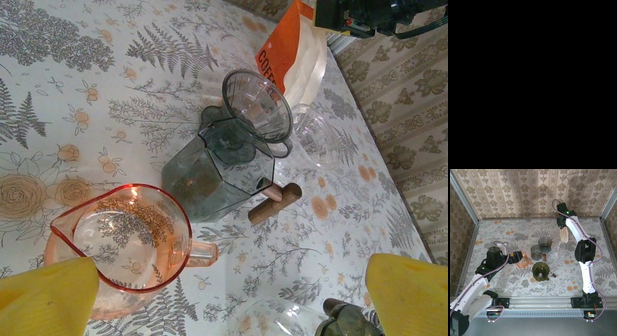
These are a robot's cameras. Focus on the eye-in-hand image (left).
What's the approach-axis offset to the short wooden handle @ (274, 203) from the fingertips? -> 18.6 centimeters
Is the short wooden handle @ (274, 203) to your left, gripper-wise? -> No
